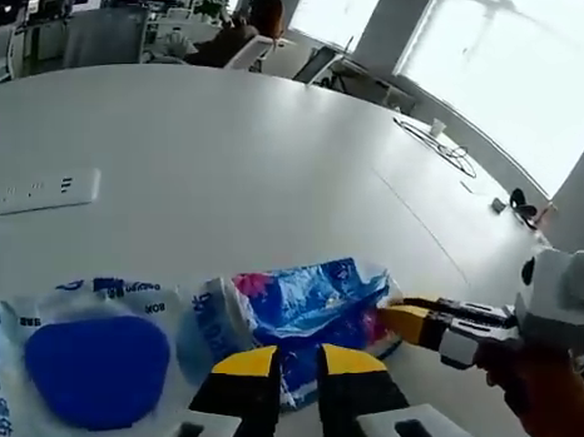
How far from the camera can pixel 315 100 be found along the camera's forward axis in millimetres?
755

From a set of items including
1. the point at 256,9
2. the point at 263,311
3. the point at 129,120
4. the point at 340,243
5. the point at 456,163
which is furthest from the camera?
the point at 256,9

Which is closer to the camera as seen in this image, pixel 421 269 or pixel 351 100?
pixel 421 269

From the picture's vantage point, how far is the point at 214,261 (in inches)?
8.97

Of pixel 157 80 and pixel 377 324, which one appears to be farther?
pixel 157 80

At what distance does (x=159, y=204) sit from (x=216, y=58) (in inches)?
58.01

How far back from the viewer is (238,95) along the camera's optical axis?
567 mm

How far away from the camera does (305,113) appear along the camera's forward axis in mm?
615

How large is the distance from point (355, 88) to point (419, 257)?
2145mm

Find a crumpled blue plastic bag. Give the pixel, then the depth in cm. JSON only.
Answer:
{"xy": [311, 302], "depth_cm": 21.2}

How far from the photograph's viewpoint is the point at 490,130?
1.531 m

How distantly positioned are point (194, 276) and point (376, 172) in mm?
407

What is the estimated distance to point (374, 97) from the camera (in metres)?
1.874

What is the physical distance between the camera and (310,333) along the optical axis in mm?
179

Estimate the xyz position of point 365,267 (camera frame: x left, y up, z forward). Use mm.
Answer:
(-83, -55, 288)

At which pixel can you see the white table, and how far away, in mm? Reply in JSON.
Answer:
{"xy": [204, 145], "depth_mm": 360}

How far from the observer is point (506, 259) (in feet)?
1.549

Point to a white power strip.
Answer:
[10, 195]

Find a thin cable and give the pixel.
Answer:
(441, 148)

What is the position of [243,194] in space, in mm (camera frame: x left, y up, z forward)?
(57, 28, 309)

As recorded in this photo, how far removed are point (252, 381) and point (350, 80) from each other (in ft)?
9.215
